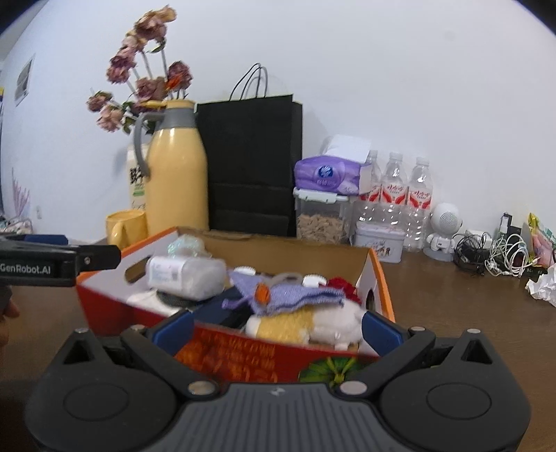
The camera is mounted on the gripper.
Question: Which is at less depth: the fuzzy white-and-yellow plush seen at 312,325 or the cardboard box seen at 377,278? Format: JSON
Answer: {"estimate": "fuzzy white-and-yellow plush"}

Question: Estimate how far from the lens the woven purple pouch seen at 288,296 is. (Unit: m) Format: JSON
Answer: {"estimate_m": 0.227}

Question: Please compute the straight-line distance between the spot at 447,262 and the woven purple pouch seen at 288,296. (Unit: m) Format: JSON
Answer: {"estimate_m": 0.476}

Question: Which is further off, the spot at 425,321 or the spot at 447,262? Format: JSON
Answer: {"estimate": "spot at 447,262"}

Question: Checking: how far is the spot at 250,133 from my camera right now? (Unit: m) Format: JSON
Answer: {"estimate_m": 0.517}

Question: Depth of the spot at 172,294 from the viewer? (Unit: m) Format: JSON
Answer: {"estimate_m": 0.275}

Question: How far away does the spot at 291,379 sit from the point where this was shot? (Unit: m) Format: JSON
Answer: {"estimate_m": 0.183}

